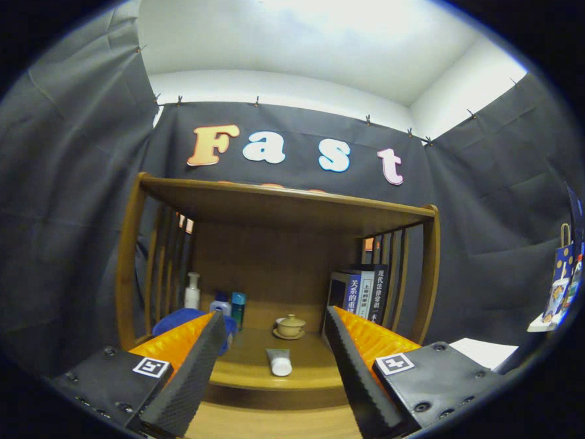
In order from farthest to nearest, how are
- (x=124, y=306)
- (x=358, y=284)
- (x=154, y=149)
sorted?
(x=154, y=149) > (x=358, y=284) > (x=124, y=306)

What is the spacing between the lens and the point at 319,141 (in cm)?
128.5

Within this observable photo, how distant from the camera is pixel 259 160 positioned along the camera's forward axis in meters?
1.158

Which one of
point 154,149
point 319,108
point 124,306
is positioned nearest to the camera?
point 124,306

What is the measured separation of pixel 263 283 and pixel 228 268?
122 millimetres

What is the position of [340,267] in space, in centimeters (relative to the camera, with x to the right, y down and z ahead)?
(15.8, 17.8, 68.2)

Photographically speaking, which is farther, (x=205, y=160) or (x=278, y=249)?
(x=205, y=160)

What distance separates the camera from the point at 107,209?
0.743 meters

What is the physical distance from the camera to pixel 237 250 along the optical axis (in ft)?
2.152

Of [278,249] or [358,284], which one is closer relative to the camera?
[358,284]

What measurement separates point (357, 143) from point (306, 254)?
108.1 cm

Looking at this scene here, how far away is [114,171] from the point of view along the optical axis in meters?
0.776

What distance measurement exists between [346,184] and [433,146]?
1.200 metres

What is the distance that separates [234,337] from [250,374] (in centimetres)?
20.2

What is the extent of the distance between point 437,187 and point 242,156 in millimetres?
1473

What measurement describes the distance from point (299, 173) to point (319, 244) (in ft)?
2.064

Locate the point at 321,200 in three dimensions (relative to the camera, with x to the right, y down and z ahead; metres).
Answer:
(0.049, -0.037, 0.353)

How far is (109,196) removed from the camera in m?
0.758

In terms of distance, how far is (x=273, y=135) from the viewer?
122.6 centimetres

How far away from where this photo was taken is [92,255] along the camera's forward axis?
0.621 m

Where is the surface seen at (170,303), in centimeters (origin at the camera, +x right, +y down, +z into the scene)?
(-31.3, 25.0, 45.8)

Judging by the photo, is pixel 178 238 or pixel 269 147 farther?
pixel 269 147

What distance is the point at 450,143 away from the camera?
1378mm
